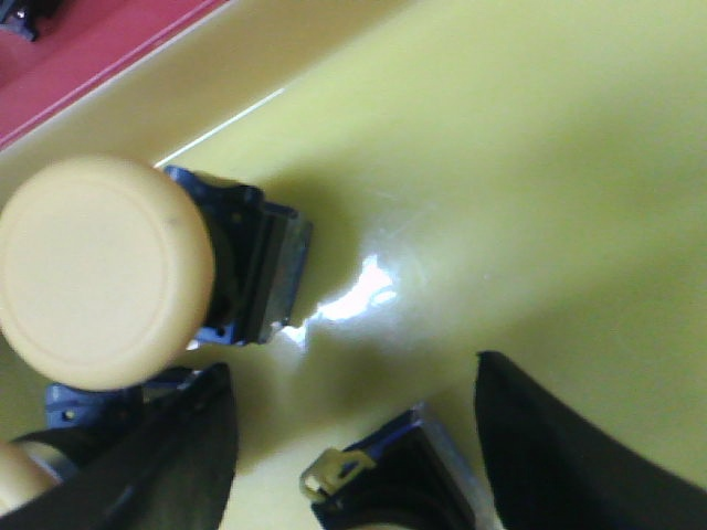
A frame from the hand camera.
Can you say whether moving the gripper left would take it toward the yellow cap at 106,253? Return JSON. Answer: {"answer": true}
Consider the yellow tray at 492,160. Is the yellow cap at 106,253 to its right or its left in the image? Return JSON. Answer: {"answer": "left"}
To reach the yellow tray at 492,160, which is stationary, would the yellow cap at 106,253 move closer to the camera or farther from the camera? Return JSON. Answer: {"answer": "farther"}
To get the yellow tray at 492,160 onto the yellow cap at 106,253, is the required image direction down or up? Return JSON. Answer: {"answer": "down"}
